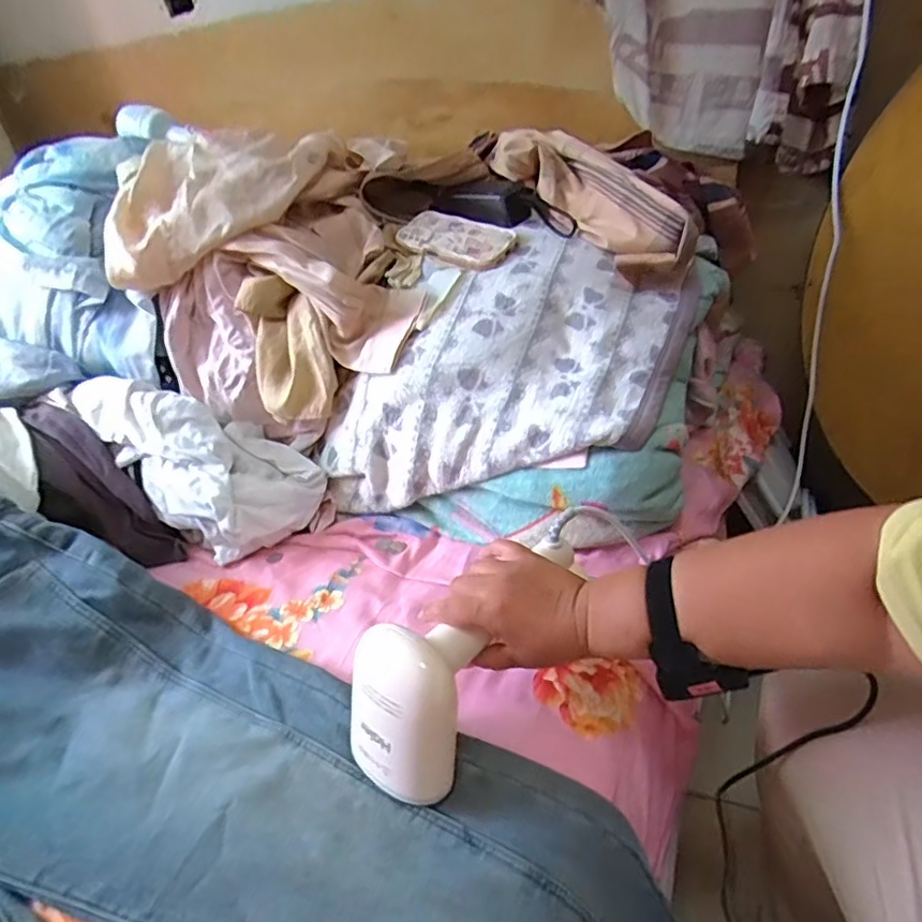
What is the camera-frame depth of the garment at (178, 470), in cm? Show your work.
Edge pixels: (93, 378), (295, 533)
Real span across the line of sight ≈ 30.5 cm
Span in pixels = √((295 - 93)² + (533 - 378)²) = 255 px
Focal length ≈ 610 px
Distance = focal length × real span / span in pixels = 610 × 30.5 / 255 = 73.0 cm
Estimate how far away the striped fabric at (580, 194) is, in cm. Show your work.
Edge pixels: (500, 133), (681, 276)
Real span across the line of sight ≈ 30.0 cm
Span in pixels = √((681 - 500)² + (276 - 133)²) = 231 px
Distance = focal length × real span / span in pixels = 610 × 30.0 / 231 = 79.2 cm
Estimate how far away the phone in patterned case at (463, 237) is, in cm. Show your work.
Edge pixels: (399, 229), (508, 254)
Real span across the line of sight ≈ 14.9 cm
Span in pixels = √((508 - 399)² + (254 - 229)²) = 112 px
Distance = focal length × real span / span in pixels = 610 × 14.9 / 112 = 81.2 cm
